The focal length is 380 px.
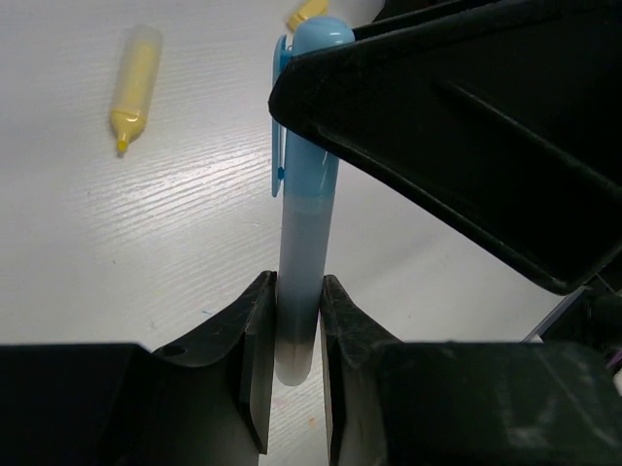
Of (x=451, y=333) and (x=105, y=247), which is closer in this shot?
(x=105, y=247)

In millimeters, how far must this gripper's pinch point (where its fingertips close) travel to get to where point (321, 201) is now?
49

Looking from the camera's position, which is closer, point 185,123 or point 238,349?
point 238,349

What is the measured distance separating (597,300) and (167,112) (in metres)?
0.49

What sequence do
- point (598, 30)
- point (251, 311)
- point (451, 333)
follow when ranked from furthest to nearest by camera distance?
point (451, 333) → point (251, 311) → point (598, 30)

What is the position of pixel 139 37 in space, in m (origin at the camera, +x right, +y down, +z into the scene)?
(-0.130, -0.151, 0.282)

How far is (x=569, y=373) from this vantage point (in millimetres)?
34

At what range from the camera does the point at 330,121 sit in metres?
0.08

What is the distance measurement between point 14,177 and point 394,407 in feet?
0.93

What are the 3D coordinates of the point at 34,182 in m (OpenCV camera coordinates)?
(-0.176, -0.036, 0.237)

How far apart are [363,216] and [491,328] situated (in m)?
0.18

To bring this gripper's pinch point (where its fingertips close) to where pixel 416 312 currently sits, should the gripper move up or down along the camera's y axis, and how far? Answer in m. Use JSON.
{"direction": "down", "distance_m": 0.052}

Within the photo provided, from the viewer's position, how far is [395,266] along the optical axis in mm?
351

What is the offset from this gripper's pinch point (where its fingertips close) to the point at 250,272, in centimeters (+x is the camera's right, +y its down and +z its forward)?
(-4.2, 0.9, 13.8)

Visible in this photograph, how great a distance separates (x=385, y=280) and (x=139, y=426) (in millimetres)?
322

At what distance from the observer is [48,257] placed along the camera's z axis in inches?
9.09

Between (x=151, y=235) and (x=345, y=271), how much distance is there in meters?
0.16

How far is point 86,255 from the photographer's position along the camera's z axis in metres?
0.24

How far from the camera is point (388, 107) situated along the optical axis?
0.08 m

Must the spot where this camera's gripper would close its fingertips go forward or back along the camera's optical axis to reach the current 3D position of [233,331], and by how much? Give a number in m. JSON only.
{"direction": "back", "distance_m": 0.063}

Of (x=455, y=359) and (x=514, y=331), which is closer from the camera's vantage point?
(x=455, y=359)

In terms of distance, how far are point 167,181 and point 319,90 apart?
0.22m

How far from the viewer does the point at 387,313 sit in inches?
13.20

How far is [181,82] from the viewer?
0.980ft

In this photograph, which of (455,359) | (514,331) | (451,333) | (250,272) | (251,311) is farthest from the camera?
(514,331)

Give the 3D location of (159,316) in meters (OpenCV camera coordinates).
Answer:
(-0.102, 0.052, 0.252)

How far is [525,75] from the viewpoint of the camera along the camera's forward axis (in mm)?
74
